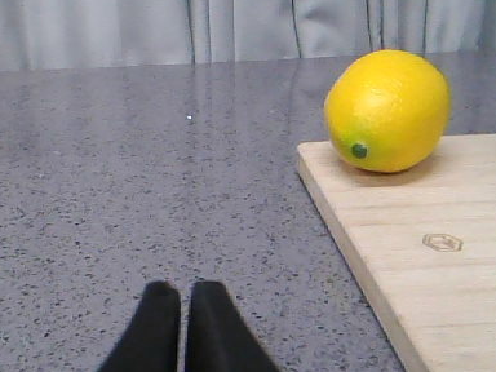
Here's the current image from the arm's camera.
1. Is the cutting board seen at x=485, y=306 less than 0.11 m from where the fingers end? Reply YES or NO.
NO
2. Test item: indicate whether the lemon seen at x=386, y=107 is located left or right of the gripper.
right
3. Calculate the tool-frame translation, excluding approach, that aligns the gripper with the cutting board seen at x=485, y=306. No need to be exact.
right: 12 cm / down: 7 cm
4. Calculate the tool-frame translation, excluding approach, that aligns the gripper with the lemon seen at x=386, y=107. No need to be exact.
right: 11 cm / down: 3 cm
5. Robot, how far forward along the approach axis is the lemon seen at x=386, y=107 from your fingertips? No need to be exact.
approximately 23 cm
